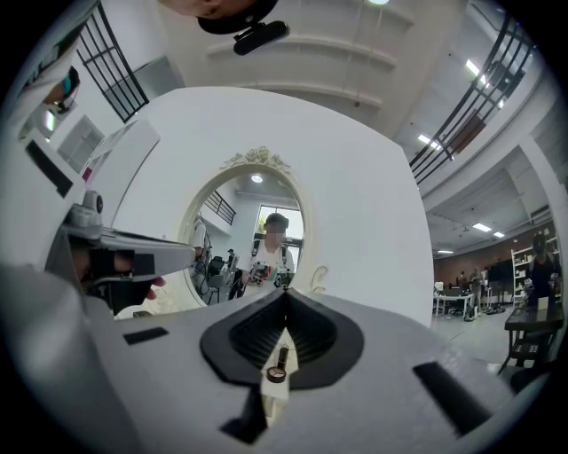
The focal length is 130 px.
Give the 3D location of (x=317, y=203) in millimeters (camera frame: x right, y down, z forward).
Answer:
(118, -72, 473)

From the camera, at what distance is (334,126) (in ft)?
2.275

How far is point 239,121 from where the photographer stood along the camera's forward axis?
649mm

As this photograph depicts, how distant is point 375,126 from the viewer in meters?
3.324

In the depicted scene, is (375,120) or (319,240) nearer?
(319,240)

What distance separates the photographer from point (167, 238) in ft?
1.352

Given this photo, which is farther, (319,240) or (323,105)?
(323,105)

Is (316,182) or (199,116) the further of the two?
(199,116)

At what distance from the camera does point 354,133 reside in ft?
2.269

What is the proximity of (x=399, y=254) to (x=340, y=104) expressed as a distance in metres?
5.098

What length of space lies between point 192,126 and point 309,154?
2.471ft

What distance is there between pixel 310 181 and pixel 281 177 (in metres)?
0.113

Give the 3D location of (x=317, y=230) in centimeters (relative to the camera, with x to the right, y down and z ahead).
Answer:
(10.6, 2.2, 42.5)

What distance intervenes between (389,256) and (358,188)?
1.008 feet

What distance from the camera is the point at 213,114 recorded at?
67.8 cm

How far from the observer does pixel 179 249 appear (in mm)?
139

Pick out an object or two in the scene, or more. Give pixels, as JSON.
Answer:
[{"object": "mirror", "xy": [249, 240]}]

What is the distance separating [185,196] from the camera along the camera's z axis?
1.543ft
